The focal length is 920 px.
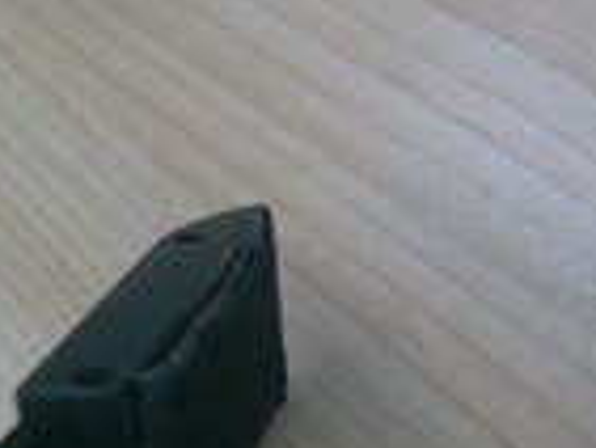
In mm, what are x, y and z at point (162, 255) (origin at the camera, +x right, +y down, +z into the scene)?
(-11, 3, 85)

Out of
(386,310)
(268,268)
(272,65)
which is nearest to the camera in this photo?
(268,268)

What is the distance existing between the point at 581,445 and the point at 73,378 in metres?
0.057

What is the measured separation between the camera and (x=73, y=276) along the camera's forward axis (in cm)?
12.1

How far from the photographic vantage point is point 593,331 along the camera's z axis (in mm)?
104

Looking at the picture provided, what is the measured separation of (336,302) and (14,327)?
0.125 ft

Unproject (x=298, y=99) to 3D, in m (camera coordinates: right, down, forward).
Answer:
(0.000, -0.017, 0.128)

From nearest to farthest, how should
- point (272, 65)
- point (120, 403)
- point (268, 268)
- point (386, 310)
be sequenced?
point (120, 403) < point (268, 268) < point (386, 310) < point (272, 65)

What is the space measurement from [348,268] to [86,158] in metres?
0.039

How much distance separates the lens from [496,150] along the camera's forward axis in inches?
4.66

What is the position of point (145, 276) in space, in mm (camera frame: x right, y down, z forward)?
(-12, 4, 81)

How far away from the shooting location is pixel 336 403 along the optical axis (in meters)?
0.107

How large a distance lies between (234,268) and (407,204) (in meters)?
0.040

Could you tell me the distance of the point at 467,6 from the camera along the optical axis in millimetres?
131

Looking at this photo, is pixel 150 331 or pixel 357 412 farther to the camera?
pixel 357 412

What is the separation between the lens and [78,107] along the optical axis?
5.28 inches

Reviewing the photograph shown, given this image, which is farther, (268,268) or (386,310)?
(386,310)

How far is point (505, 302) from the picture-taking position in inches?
4.27

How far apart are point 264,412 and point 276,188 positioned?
37 mm

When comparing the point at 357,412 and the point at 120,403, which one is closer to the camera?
the point at 120,403

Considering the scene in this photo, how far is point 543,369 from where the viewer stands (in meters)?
0.104

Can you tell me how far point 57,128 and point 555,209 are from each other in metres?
0.068

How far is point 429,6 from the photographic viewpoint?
0.433 ft
